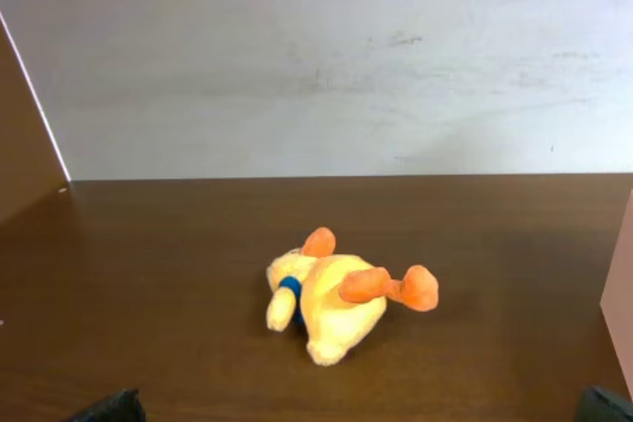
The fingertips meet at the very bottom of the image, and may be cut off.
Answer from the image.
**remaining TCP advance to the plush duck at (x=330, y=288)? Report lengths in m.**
approx. 0.207 m

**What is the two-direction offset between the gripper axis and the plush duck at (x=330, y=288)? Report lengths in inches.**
left 0.9 in, then down 3.6 in

